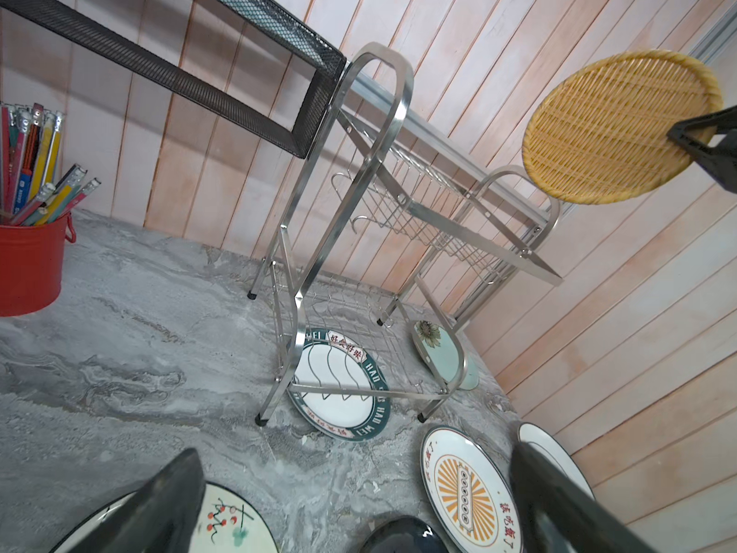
Between the spot at pixel 701,138 and the spot at pixel 575,365, how much farther out is the latter?
465mm
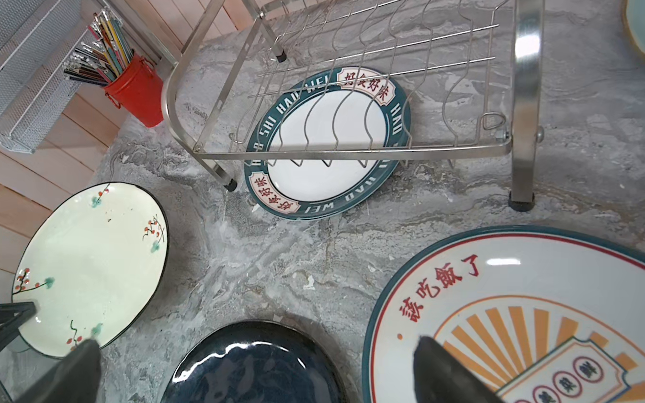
Between the spot at pixel 565,275 and the spot at pixel 126,21, how much farther out is the latter?
438mm
